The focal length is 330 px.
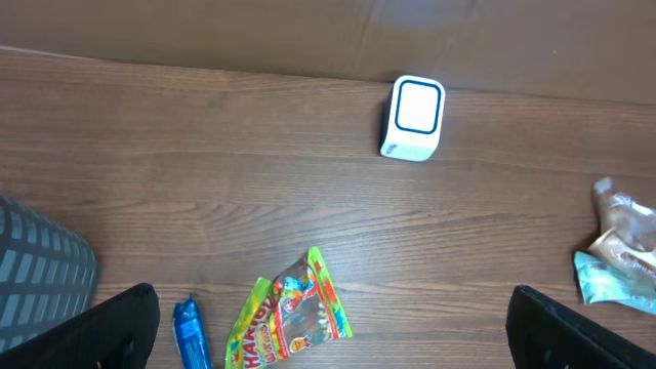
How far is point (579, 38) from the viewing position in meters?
0.545

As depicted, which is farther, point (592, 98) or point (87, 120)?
point (592, 98)

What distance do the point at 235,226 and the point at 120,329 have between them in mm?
464

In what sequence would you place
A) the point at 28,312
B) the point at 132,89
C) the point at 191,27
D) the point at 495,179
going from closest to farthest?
the point at 28,312 → the point at 191,27 → the point at 132,89 → the point at 495,179

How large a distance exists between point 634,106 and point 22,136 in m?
1.181

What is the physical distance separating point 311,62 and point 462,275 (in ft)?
1.492

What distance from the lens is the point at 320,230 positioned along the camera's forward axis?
1.769 ft

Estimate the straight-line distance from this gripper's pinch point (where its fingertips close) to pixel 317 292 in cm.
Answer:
38.3

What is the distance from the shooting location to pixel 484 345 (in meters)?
0.517

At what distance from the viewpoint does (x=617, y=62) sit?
0.597 metres

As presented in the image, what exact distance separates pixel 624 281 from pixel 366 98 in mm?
540

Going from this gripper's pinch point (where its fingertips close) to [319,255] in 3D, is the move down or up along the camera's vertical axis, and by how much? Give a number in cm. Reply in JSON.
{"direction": "down", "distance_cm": 6.7}

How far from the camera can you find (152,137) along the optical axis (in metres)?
0.548

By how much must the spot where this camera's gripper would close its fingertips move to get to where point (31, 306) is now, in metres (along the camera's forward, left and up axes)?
(0.225, 0.290, -0.085)

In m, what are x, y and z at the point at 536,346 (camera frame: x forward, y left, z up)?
(0.072, -0.045, -0.035)

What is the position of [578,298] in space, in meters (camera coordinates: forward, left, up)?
(0.565, -0.426, -0.195)

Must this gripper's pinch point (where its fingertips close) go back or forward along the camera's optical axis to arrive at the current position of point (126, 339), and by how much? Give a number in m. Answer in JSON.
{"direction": "back", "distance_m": 0.022}

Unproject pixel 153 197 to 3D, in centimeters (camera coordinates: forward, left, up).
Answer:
(51.7, 27.7, -1.8)

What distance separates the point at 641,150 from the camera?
691 millimetres

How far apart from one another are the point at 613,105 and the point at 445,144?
1.395 ft

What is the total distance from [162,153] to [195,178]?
71 mm

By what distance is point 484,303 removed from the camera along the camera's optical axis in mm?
538

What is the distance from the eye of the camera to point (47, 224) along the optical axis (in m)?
0.365

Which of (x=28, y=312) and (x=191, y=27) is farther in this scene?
(x=191, y=27)

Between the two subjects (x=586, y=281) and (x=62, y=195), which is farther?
(x=586, y=281)

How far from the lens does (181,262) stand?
0.493m

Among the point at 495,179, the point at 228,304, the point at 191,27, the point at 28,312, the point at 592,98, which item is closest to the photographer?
the point at 28,312
